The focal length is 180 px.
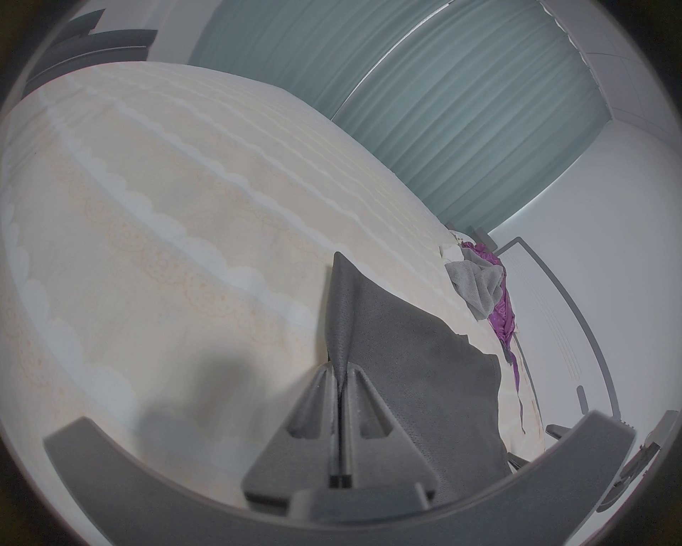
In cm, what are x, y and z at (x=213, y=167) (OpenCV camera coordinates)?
(-10.5, -8.8, 12.1)

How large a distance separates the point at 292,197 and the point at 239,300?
0.118 meters

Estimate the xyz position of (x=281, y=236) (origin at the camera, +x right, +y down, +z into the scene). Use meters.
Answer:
(-0.043, -0.027, 0.130)

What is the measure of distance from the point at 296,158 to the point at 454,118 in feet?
4.953

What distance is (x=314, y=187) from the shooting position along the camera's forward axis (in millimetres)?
208

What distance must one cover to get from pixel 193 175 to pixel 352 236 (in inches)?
6.16

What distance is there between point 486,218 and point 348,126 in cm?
145.7

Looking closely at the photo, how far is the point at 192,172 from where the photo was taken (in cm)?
10.4

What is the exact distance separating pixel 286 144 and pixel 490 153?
5.509 ft

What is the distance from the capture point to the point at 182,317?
6.3 cm

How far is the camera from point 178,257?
2.91 inches

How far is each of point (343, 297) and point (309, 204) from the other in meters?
0.110

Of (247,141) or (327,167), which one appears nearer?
(247,141)

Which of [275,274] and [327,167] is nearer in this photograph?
[275,274]

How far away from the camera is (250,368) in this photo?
71 millimetres

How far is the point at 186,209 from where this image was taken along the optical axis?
0.089 meters

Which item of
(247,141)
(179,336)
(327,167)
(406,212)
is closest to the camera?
(179,336)

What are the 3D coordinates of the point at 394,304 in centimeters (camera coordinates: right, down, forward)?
(4.6, 2.6, 15.2)

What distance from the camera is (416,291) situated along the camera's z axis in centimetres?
22.6

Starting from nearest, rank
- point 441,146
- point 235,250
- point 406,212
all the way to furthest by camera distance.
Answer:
1. point 235,250
2. point 406,212
3. point 441,146

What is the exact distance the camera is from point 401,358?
0.125m

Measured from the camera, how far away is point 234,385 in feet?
0.206

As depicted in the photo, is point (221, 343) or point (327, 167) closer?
point (221, 343)
